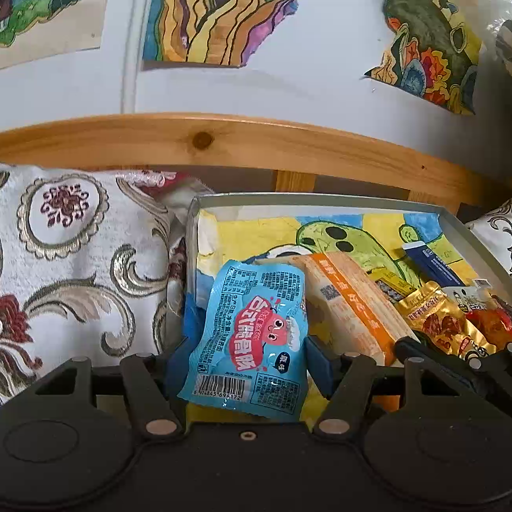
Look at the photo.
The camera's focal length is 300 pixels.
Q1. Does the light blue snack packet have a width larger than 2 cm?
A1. Yes.

